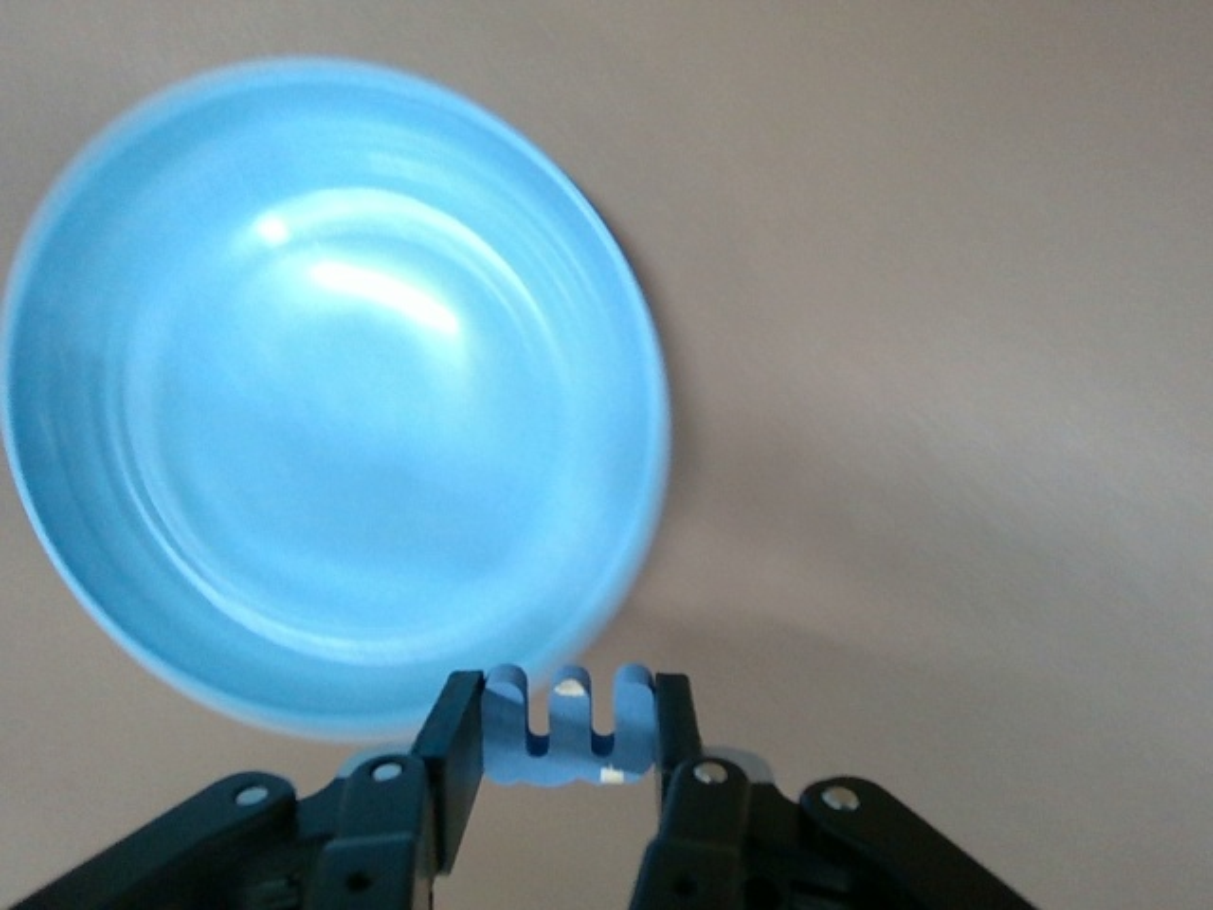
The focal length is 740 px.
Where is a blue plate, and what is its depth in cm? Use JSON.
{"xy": [338, 408], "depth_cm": 23.5}
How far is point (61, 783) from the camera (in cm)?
26.5
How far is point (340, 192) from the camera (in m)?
0.222
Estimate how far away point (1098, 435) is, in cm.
23.6
